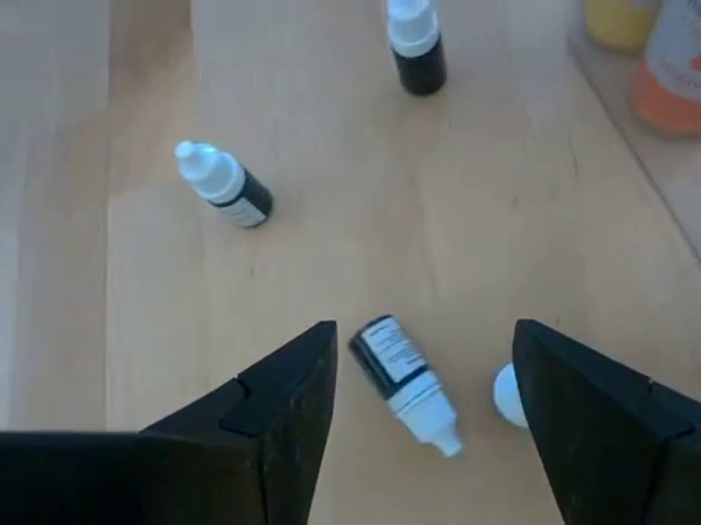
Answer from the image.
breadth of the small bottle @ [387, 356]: 17 millimeters
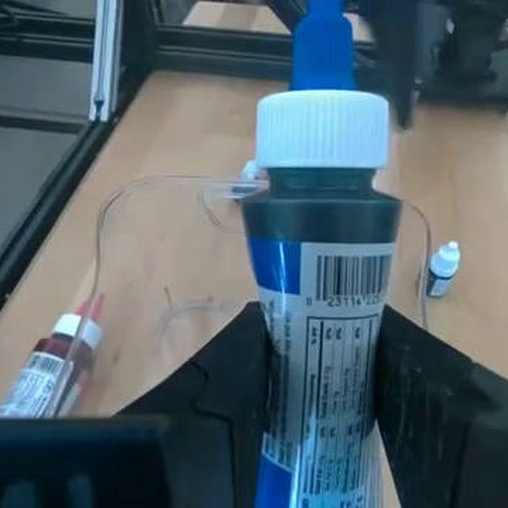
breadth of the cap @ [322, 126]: 14 millimeters
